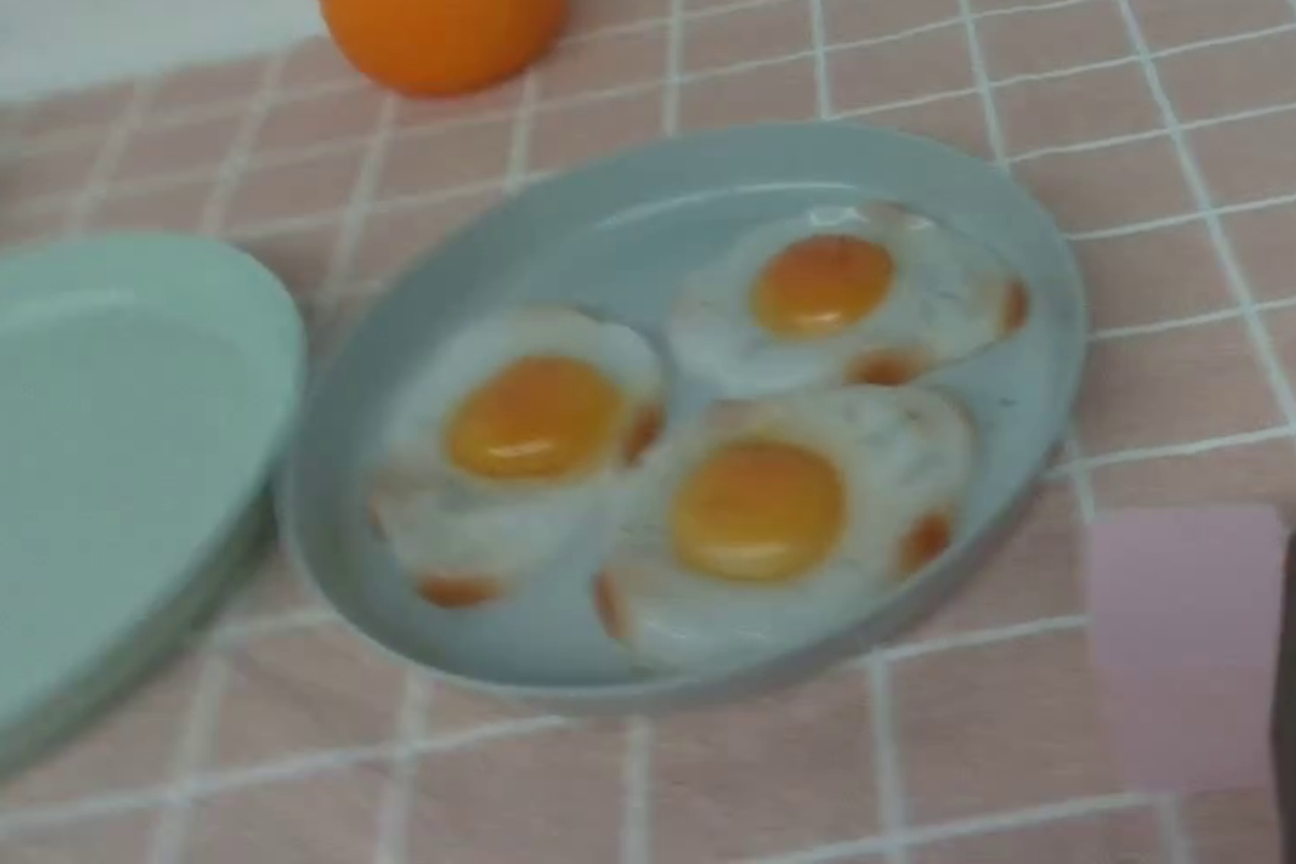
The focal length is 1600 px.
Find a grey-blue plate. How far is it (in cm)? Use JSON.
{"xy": [594, 242], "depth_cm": 43.2}
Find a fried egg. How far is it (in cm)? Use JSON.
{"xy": [531, 401], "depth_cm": 37.9}
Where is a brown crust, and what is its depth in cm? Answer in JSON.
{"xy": [453, 592], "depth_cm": 34.4}
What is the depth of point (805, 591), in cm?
32.2
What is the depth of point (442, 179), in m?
0.486
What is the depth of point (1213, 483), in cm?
33.3
